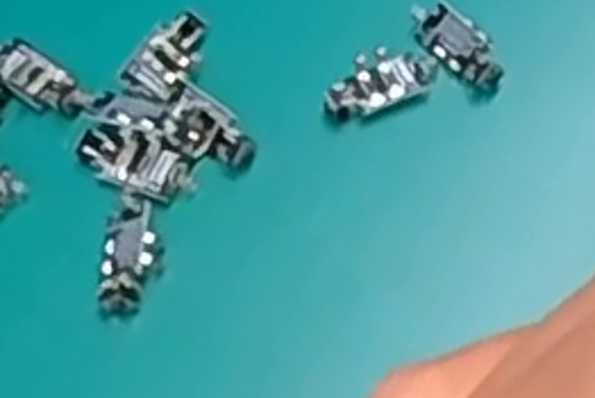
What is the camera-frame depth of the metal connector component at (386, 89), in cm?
30.5
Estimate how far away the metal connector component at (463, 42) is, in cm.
31.1
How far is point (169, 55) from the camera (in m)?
0.302
